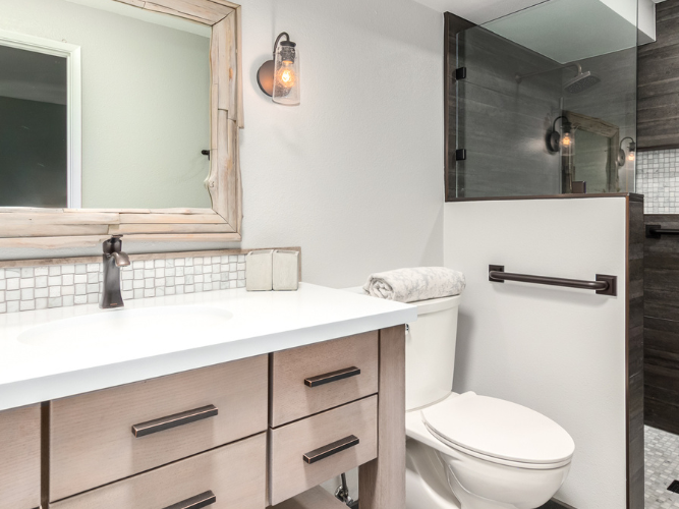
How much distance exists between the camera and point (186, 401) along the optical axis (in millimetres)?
900

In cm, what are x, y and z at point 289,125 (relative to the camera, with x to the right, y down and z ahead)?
(-17, -45, 167)

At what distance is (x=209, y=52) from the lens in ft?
4.90

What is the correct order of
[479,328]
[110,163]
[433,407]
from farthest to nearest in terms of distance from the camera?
[479,328], [433,407], [110,163]

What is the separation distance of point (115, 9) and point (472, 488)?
1.68 meters

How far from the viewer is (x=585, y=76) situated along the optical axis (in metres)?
1.72

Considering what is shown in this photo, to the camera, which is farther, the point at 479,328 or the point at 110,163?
the point at 479,328

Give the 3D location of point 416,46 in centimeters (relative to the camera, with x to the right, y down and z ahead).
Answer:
(34, -91, 204)

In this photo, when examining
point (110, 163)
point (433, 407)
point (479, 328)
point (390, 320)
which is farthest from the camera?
point (479, 328)

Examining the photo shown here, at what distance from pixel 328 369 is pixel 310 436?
150 mm

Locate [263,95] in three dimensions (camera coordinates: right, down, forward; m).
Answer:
(-0.24, -0.53, 1.60)

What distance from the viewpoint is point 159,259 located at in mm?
1416

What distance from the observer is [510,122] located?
1.96 meters

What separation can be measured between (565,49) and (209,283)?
1597mm

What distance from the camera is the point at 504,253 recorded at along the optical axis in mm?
1898

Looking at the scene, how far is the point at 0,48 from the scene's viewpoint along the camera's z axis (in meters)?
1.21

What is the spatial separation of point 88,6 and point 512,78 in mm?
1533

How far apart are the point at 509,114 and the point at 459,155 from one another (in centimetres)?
29

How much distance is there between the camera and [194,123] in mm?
1476

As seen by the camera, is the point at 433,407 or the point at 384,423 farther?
the point at 433,407

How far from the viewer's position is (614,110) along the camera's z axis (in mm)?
1660

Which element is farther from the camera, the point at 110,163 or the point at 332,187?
the point at 332,187

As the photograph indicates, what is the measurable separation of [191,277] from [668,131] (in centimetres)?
235
